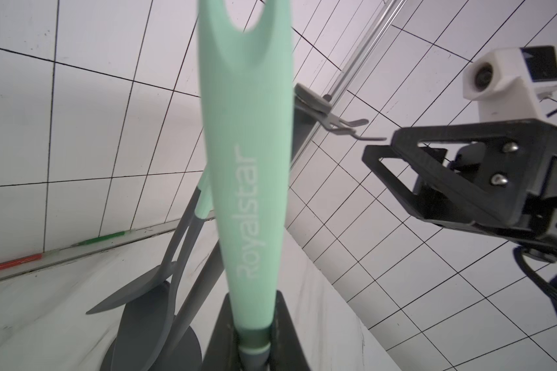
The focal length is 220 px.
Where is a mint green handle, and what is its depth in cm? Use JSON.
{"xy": [246, 89], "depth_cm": 3.9}
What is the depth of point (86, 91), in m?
0.272
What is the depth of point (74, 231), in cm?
39.1
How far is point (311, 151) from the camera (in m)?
0.677
